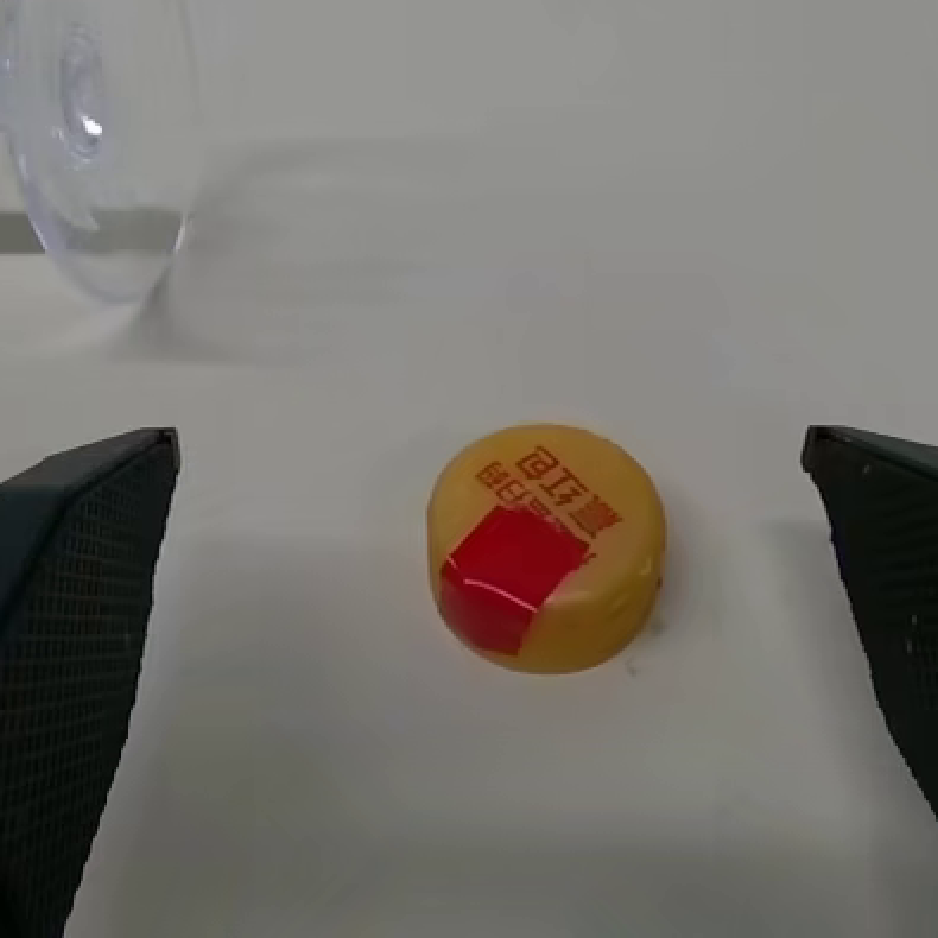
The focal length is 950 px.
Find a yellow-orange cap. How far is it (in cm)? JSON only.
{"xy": [549, 542], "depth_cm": 10.7}
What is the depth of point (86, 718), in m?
0.076
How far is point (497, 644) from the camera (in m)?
0.109
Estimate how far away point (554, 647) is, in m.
0.108
